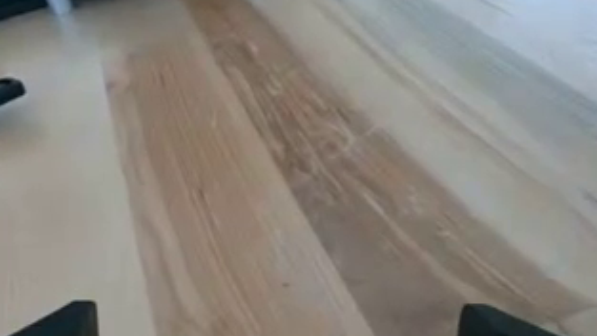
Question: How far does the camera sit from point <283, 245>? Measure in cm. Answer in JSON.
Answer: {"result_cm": 15.1}

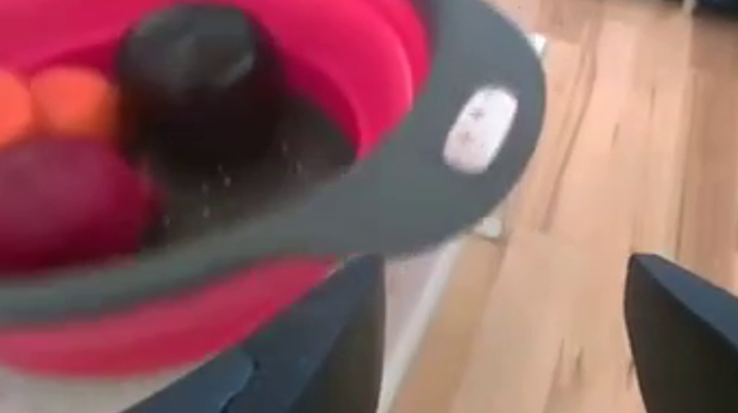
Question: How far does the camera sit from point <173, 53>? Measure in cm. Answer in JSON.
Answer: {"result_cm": 22.5}

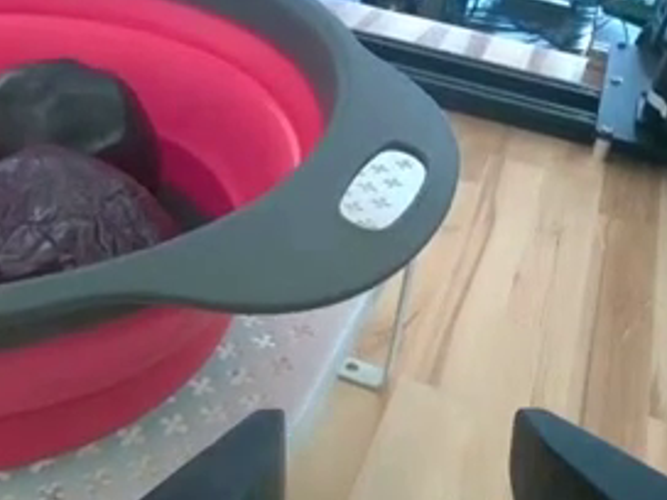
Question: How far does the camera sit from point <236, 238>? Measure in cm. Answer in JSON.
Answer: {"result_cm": 14.0}

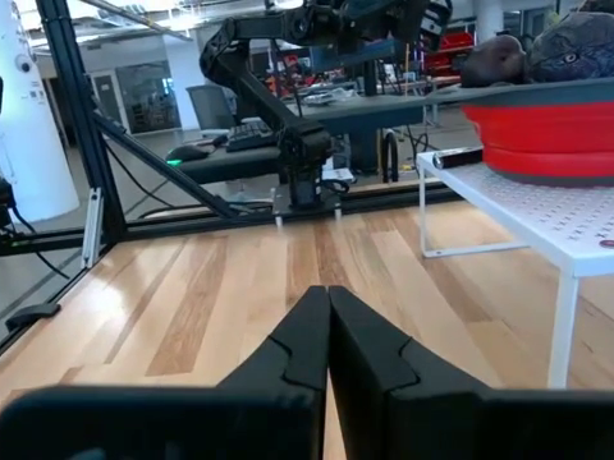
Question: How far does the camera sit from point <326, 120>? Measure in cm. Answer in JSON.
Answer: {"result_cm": 114.9}

